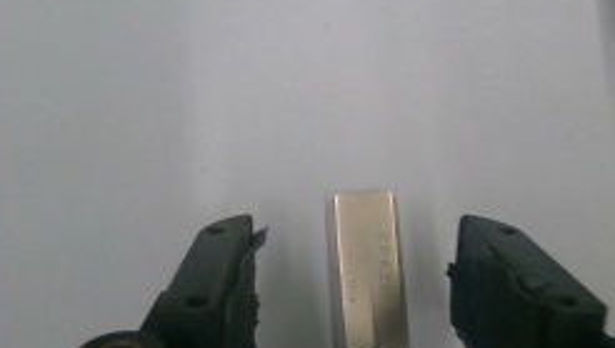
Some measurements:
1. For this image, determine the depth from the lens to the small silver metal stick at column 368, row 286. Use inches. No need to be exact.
Roughly 4 inches.
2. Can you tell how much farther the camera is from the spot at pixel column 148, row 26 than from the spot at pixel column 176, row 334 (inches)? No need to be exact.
Roughly 2 inches.
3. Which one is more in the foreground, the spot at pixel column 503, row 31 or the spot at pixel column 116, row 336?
The spot at pixel column 116, row 336.
